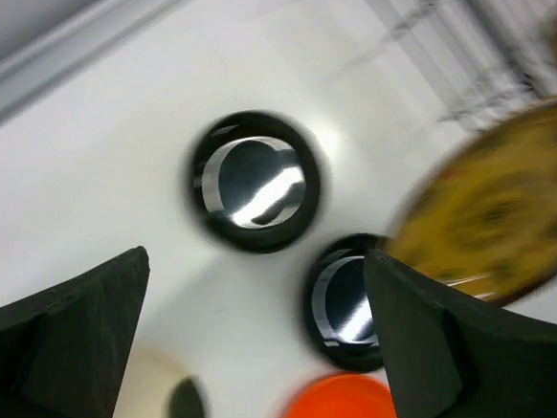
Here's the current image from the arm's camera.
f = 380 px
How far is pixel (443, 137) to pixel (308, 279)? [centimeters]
24.9 centimeters or so.

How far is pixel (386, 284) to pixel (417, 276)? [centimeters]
1.5 centimeters or so.

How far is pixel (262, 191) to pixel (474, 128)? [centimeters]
28.9 centimeters or so.

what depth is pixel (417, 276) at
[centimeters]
11.1 centimeters, roughly.

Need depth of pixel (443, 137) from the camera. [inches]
About 18.4 inches from the camera.

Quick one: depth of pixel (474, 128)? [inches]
Estimated at 18.8 inches.

